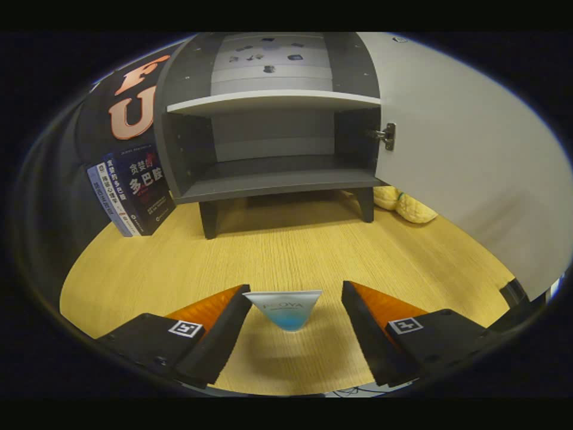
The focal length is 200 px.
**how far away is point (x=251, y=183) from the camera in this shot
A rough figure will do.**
0.23 meters

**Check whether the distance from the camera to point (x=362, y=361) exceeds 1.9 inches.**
Yes

